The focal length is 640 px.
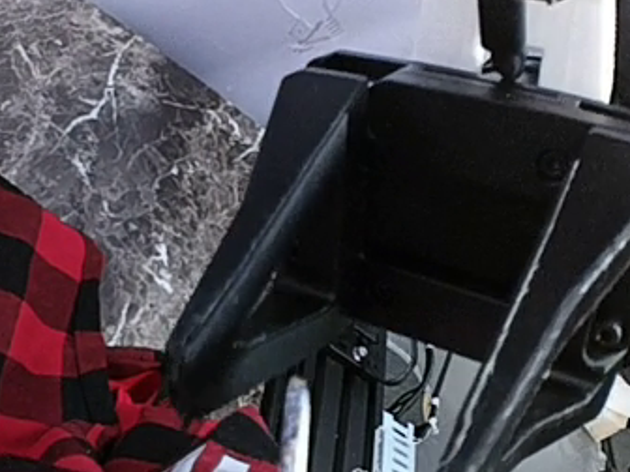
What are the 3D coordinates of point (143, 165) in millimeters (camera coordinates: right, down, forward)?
(-139, -59, 513)

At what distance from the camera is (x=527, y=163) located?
0.453ft

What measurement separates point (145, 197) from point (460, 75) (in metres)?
0.374

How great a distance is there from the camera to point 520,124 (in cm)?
13.5

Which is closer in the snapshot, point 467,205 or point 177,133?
point 467,205

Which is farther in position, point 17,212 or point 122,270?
point 122,270

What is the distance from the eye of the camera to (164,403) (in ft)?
1.185

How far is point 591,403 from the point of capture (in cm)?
13.1

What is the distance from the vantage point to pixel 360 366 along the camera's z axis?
21.32 inches

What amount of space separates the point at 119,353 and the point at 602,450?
2.444 feet

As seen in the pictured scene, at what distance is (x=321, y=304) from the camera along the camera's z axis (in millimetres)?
155

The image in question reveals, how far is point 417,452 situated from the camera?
53.7cm

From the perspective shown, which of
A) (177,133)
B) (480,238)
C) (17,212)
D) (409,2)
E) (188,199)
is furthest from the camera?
(409,2)

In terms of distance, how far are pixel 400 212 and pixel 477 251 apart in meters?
0.022

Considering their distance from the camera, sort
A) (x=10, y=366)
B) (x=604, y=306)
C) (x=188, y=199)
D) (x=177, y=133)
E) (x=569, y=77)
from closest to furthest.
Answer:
(x=604, y=306) < (x=569, y=77) < (x=10, y=366) < (x=188, y=199) < (x=177, y=133)

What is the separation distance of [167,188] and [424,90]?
40.2 cm

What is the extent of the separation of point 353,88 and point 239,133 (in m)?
0.517

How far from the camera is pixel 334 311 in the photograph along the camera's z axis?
16.0 cm

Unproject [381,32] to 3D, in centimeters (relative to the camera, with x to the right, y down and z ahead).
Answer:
(7.3, -21.7, 66.3)

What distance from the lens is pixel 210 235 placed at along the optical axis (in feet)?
1.714

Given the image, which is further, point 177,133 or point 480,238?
point 177,133

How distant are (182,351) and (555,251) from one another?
6.5 centimetres

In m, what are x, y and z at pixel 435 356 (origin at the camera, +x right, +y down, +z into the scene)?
(0.122, 0.119, 0.631)
